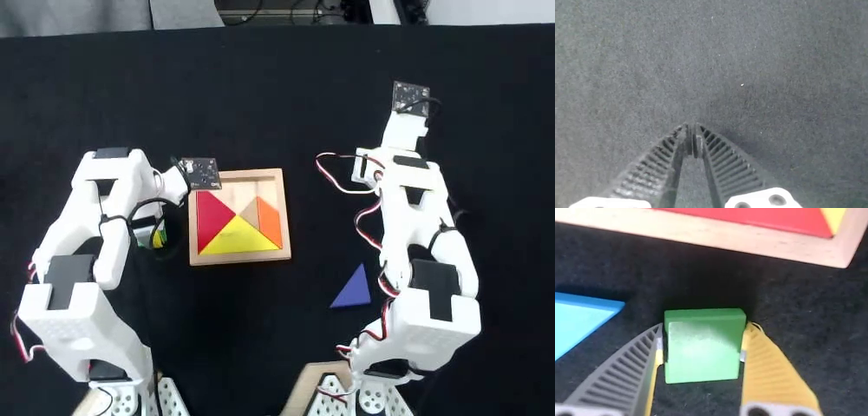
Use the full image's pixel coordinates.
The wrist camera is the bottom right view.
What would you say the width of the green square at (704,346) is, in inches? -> roughly 1.3 in
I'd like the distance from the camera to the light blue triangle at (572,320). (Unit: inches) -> The depth is 4.3 in.
